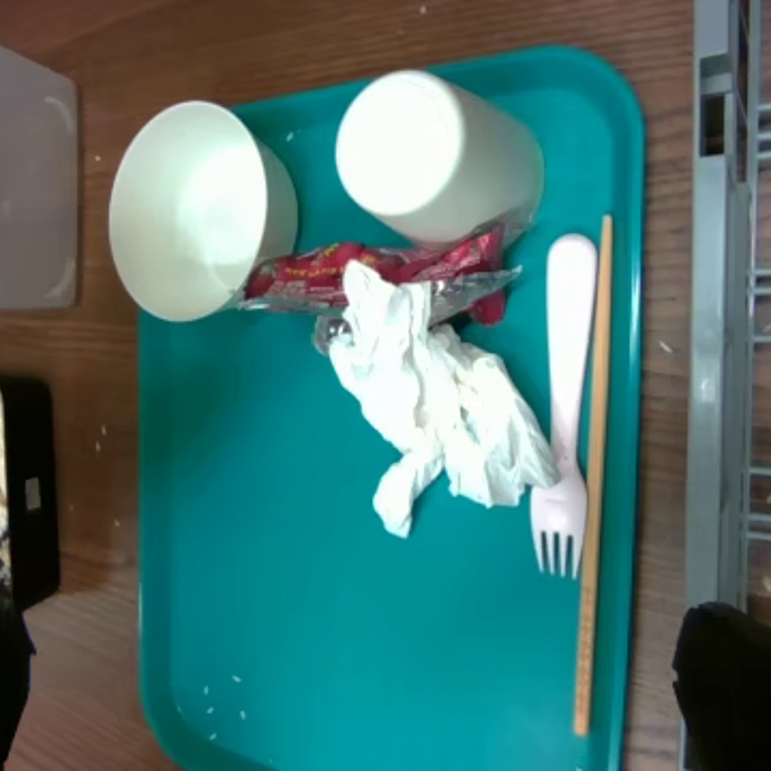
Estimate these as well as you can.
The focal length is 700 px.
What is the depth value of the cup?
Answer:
About 26.7 centimeters.
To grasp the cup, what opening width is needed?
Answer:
Maybe 6.1 centimeters.
